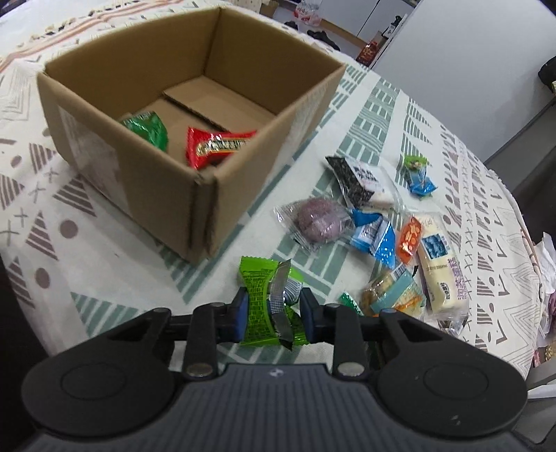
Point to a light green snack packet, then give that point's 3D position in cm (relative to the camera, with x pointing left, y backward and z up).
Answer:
[263,298], at (0.6, -13.3, -3.5)

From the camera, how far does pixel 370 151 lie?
0.31 metres

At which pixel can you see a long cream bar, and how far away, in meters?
(438, 260), 0.228 meters

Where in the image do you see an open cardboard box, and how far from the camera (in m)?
[209, 194], 0.093 m

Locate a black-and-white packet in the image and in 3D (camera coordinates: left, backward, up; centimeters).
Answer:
[361,181], at (-7.8, -22.6, 4.6)

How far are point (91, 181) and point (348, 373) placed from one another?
18.2 centimetres

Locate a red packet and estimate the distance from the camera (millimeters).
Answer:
(215, 146), 190 millimeters

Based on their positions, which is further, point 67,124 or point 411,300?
point 411,300

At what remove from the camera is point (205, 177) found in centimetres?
8.6

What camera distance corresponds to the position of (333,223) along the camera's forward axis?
7.94 inches

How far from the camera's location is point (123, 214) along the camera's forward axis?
16.5 centimetres

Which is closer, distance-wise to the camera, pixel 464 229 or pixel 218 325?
pixel 218 325

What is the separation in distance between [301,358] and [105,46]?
267 mm

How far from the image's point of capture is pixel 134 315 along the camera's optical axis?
0.14 m

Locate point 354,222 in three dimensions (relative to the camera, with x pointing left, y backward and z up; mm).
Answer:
(-72, -230, 9)

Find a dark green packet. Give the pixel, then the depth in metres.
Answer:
(146, 128), 0.156 metres

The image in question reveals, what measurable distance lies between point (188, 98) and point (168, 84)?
0.03m

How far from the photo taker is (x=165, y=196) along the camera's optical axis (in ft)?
0.33

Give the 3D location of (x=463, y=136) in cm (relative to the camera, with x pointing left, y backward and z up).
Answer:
(-113.9, -118.3, 57.7)

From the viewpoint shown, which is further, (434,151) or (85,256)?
(434,151)

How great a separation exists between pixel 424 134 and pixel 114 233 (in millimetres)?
514

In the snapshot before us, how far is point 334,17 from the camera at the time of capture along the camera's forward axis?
72.91 inches

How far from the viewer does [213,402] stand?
47mm
